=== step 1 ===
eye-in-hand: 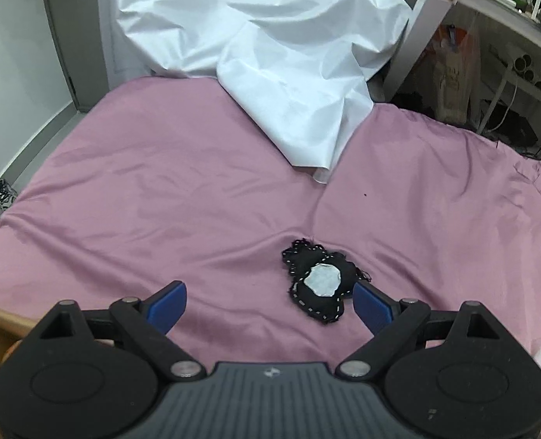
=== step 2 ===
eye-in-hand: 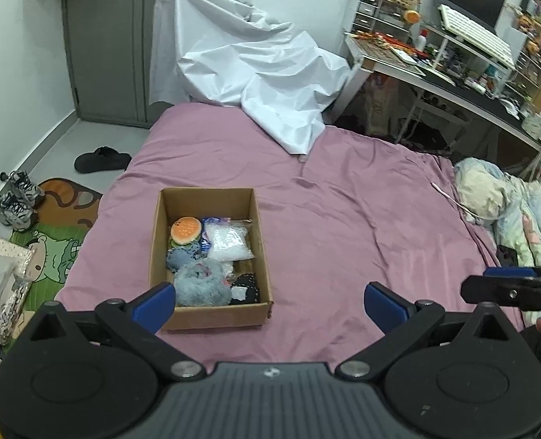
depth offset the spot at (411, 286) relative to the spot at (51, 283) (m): -0.310
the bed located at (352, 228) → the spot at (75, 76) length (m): 1.638
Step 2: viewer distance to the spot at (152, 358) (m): 0.062
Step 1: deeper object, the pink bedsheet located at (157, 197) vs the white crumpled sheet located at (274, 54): white crumpled sheet
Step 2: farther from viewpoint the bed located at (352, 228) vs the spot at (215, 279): bed located at (352, 228)
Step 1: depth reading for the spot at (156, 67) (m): 0.416
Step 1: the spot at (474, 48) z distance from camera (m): 0.494
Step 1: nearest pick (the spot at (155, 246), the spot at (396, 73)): spot at (155, 246)
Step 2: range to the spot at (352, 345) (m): 0.401
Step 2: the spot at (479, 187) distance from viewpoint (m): 0.639
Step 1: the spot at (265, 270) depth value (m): 0.235
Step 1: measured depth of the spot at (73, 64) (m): 0.995
